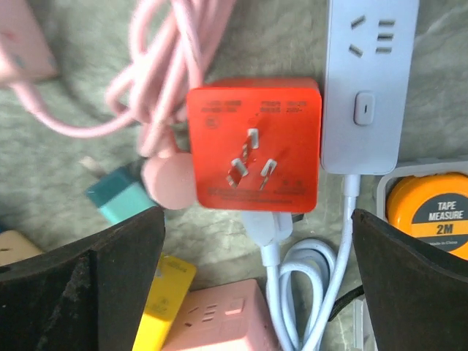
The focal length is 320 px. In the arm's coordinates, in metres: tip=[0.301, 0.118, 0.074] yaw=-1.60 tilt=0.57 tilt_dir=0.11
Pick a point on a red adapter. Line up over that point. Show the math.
Red adapter: at (253, 116)
Where the gripper would land: (258, 207)
Gap right in the image: about -0.001 m
Gap up in the image: about 0.045 m
Image right, in the arm's axes = (cos(yaw), sin(yaw)) = (cos(-1.60), sin(-1.60)) = (-0.029, -1.000)
Image up, in the arm's axes = (-sin(yaw), cos(yaw)) = (1.000, -0.029)
Move = gap right * image right + gap up * image up = -0.001 * (-0.029, -1.000) + 0.045 * (1.000, -0.029) = (0.045, 0.000) m
Target = tip + move = (0.301, 0.118) + (0.045, 0.000) = (0.346, 0.118) m
Length of the move = sqrt(0.045^2 + 0.000^2) = 0.045 m
Lined up before moving (within 0.02 m)? 0.045 >= 0.02, so no
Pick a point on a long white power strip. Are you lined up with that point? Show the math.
Long white power strip: at (371, 25)
Where the gripper would land: (258, 207)
Gap right in the image: about 0.054 m
Gap up in the image: about 0.087 m
Image right, in the arm's axes = (cos(yaw), sin(yaw)) = (cos(-1.60), sin(-1.60)) = (-0.029, -1.000)
Image up, in the arm's axes = (-sin(yaw), cos(yaw)) = (1.000, -0.029)
Move = gap right * image right + gap up * image up = 0.054 * (-0.029, -1.000) + 0.087 * (1.000, -0.029) = (0.085, -0.057) m
Target = tip + move = (0.301, 0.118) + (0.085, -0.057) = (0.386, 0.061) m
Length of the move = sqrt(0.085^2 + (-0.057)^2) = 0.102 m
Lined up (within 0.02 m)? 0.102 >= 0.02, so no
